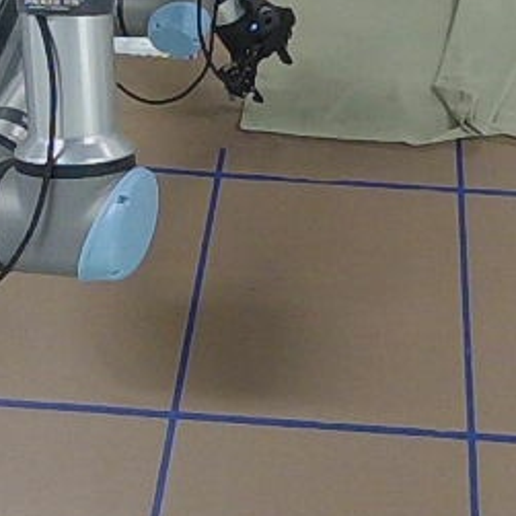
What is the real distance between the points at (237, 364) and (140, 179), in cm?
40.9
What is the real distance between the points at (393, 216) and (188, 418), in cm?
43.9
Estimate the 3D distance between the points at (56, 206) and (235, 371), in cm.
43.2
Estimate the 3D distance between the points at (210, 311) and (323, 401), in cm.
21.5
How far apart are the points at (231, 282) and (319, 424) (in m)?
0.25
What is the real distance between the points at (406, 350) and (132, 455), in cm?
39.5
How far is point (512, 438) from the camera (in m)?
1.00
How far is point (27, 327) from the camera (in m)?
1.09
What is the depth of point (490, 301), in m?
1.12
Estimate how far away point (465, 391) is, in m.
1.04
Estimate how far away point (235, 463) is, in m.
0.98
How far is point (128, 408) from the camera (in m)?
1.03
